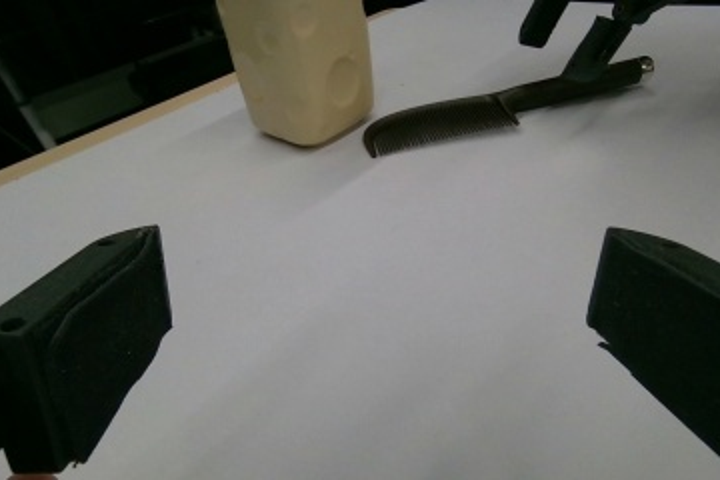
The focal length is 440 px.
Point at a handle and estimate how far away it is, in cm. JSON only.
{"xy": [541, 95], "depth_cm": 32.2}
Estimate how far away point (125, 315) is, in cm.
7.7
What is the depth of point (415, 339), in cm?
18.5
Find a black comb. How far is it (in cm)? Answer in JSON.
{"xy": [429, 125], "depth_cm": 32.1}
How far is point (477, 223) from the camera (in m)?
0.239
